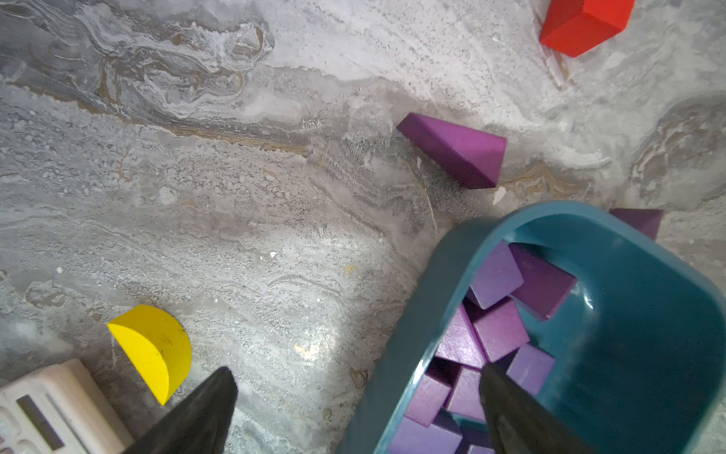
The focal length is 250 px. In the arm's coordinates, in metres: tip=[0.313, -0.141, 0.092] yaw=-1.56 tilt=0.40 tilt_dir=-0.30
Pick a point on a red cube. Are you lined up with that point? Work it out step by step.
Red cube: at (583, 22)
Where the gripper would land: (342, 300)
Gap right in the picture ≈ 0.136 m
Gap up in the picture ≈ 0.155 m
Picture right, in the arm's axes = (cos(yaw), sin(yaw)) = (cos(-1.56), sin(-1.56)) = (0.011, -1.000)
Picture up, in the arm's axes = (-sin(yaw), cos(yaw)) = (1.000, 0.011)
Move = gap right * picture right + gap up * picture up = 0.136 * (0.011, -1.000) + 0.155 * (1.000, 0.011) = (0.156, -0.134) m
Target = tip + move = (0.313, -0.141) + (0.156, -0.134) = (0.469, -0.275) m
Distance to move = sqrt(0.156^2 + (-0.134)^2) = 0.206 m
Lined up (within 0.02 m)? 0.206 >= 0.02, so no
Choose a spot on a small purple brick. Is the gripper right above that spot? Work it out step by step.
Small purple brick: at (465, 150)
Where the gripper would land: (342, 300)
Gap right in the picture ≈ 0.066 m
Gap up in the picture ≈ 0.087 m
Picture right, in the arm's axes = (cos(yaw), sin(yaw)) = (cos(-1.56), sin(-1.56)) = (0.011, -1.000)
Picture up, in the arm's axes = (-sin(yaw), cos(yaw)) = (1.000, 0.011)
Move = gap right * picture right + gap up * picture up = 0.066 * (0.011, -1.000) + 0.087 * (1.000, 0.011) = (0.088, -0.065) m
Target = tip + move = (0.313, -0.141) + (0.088, -0.065) = (0.401, -0.206) m
Distance to move = sqrt(0.088^2 + (-0.065)^2) = 0.109 m
Lined up (within 0.02 m)? 0.109 >= 0.02, so no
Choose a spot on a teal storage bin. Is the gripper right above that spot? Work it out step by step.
Teal storage bin: at (633, 336)
Where the gripper would land: (342, 300)
Gap right in the picture ≈ 0.188 m
Gap up in the picture ≈ -0.020 m
Picture right, in the arm's axes = (cos(yaw), sin(yaw)) = (cos(-1.56), sin(-1.56)) = (0.011, -1.000)
Picture up, in the arm's axes = (-sin(yaw), cos(yaw)) = (1.000, 0.011)
Move = gap right * picture right + gap up * picture up = 0.188 * (0.011, -1.000) + (-0.020) * (1.000, 0.011) = (-0.018, -0.188) m
Target = tip + move = (0.313, -0.141) + (-0.018, -0.188) = (0.295, -0.329) m
Distance to move = sqrt((-0.018)^2 + (-0.188)^2) = 0.189 m
Lined up (within 0.02 m)? 0.189 >= 0.02, so no
